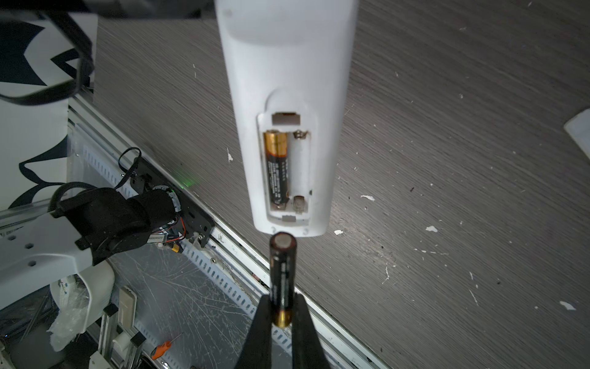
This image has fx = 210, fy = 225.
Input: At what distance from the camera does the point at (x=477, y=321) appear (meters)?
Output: The point at (x=477, y=321) sits about 0.244 meters away.
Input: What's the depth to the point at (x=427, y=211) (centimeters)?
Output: Close to 23.4 centimeters.
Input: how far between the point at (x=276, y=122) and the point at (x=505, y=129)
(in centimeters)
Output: Approximately 23.5 centimeters.
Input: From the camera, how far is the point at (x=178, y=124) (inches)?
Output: It's 13.5 inches away.
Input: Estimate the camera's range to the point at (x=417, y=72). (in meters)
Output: 0.204 meters from the camera.
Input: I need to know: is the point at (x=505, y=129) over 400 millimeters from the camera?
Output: no
